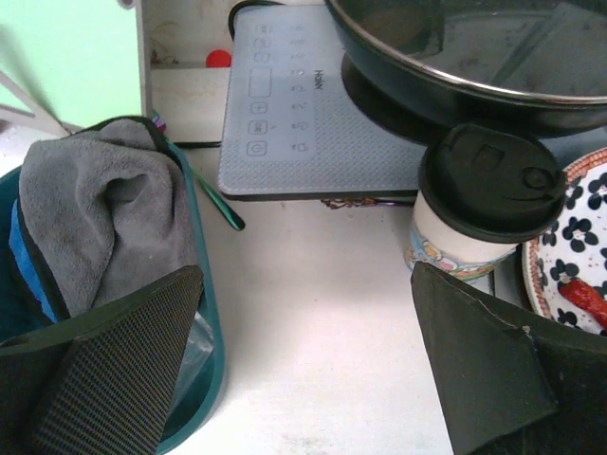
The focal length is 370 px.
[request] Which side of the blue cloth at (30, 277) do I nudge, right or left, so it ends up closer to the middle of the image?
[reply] Left
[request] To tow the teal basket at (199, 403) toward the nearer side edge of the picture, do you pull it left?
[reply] Yes
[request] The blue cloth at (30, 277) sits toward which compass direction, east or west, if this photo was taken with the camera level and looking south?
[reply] East
